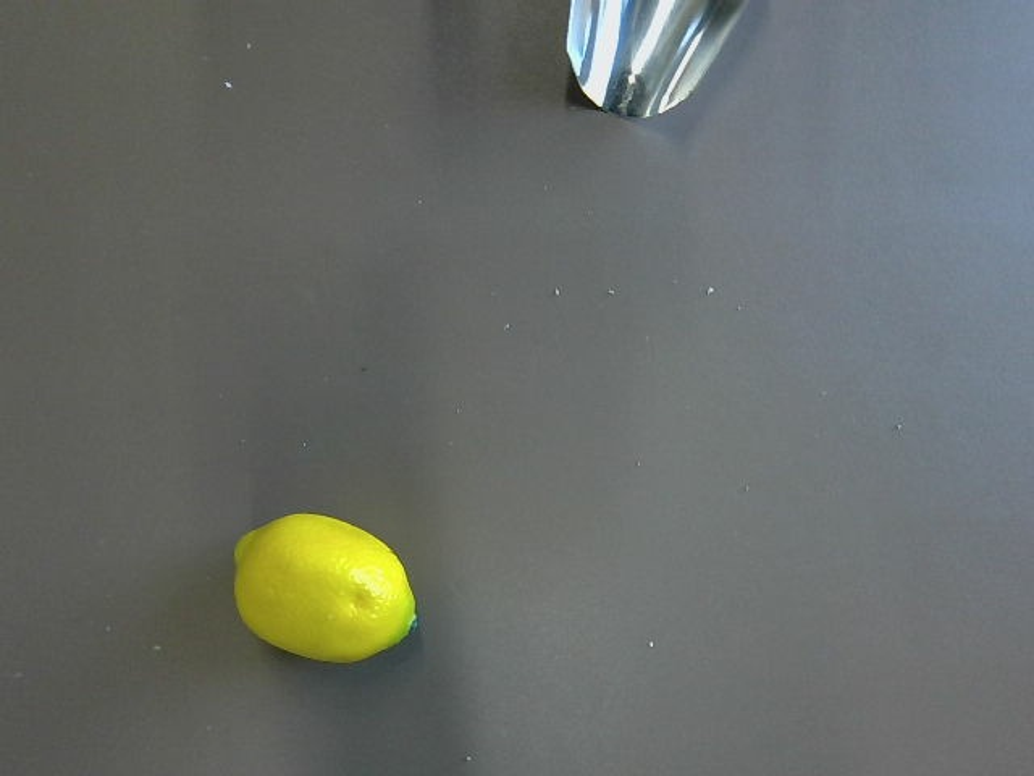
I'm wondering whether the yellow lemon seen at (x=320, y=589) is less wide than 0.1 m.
yes
